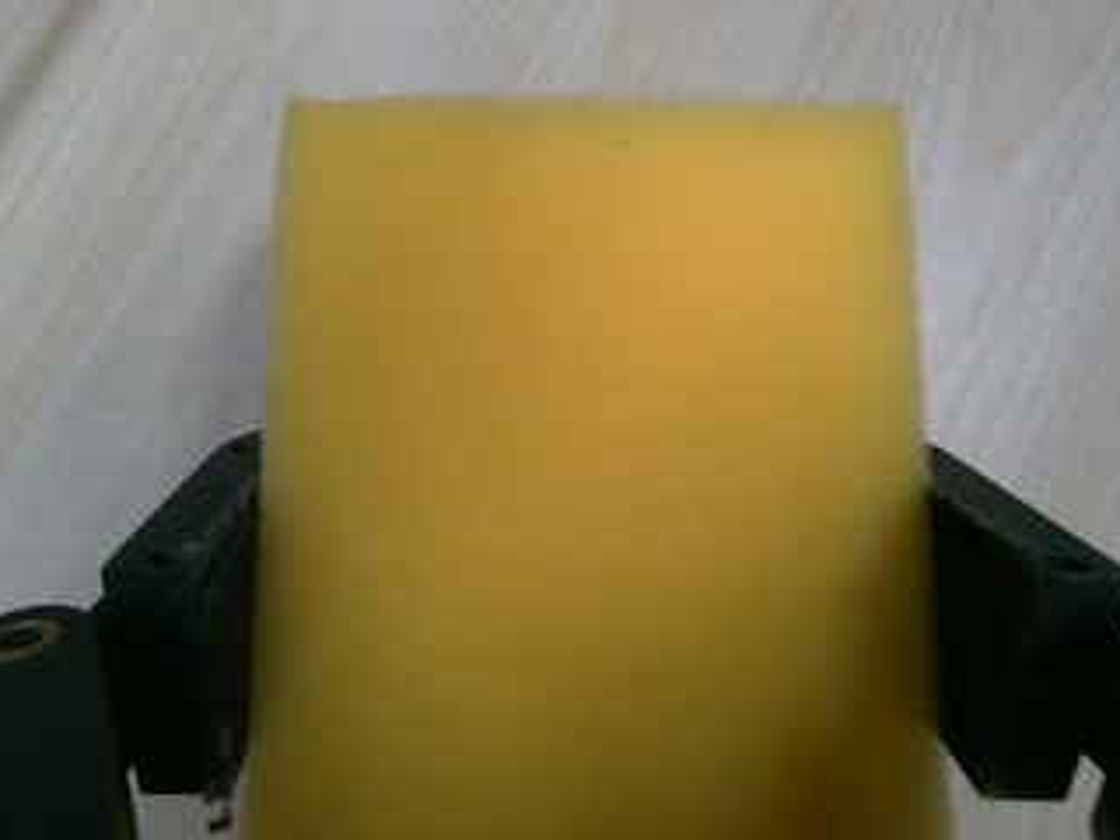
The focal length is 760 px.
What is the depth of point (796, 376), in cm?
7.5
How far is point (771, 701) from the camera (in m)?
0.072
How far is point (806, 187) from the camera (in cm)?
7.8
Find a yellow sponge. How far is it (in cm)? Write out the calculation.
Position in the image: (593, 628)
Endpoints: (264, 470), (922, 470)
Apparent size = 922 − 264 = 658 px
Physical size ≈ 6.7 cm
Depth = focal length × physical size / apparent size = 760 × 6.7 / 658 = 7.7 cm
